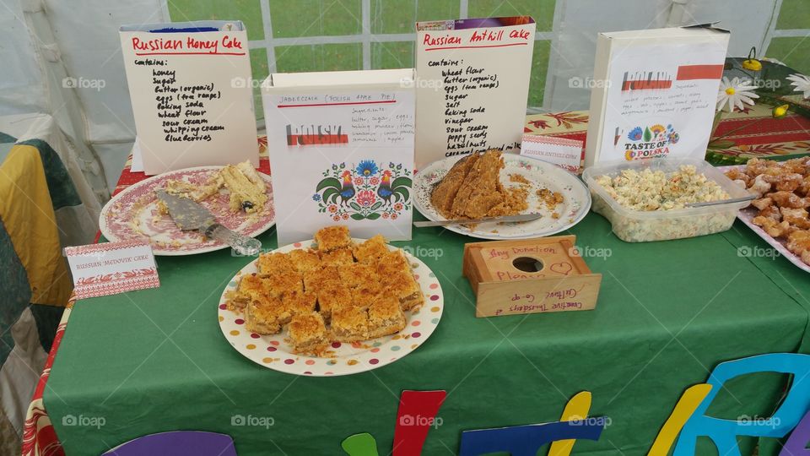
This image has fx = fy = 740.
I need the width of the white paper card at (x=342, y=152).
Options: 5.8 inches | 8.4 inches
8.4 inches
Pick the larger object: the plastic food container or the small label card at (x=111, y=268).
Options: the small label card | the plastic food container
the plastic food container
How far are the cake server at (x=484, y=219) and the white paper card at (x=342, y=152) from each other?
Options: 6.0 inches | 10.0 inches
10.0 inches
How long would the polka dot plate at (x=340, y=352) be if I held it up to a ruler?
Options: 46.4 inches | 5.2 inches | 10.8 inches | 22.4 inches
10.8 inches
How far does the camera sit from the plastic food container?
Options: 9.8 inches | 21.3 inches | 46.1 inches | 99.9 inches
46.1 inches
